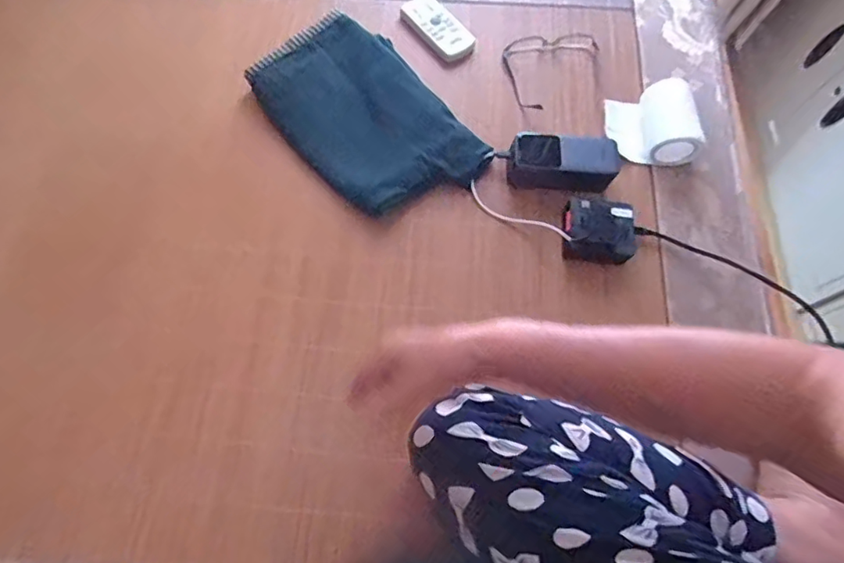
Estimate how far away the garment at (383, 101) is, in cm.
70.8
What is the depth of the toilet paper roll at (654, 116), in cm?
68.3
